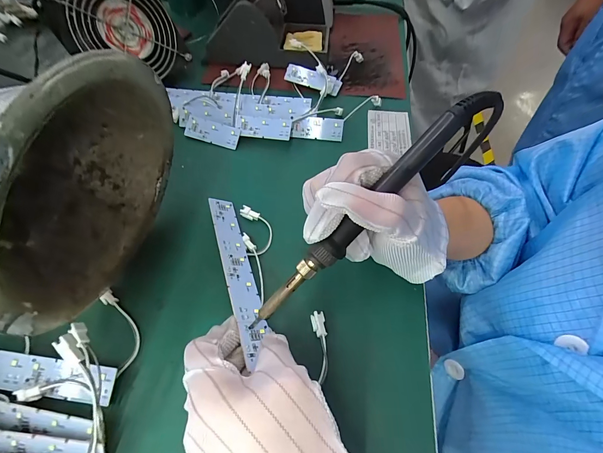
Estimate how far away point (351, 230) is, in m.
0.18
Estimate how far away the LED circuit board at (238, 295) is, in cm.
25.3
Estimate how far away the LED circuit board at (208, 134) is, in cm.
35.7
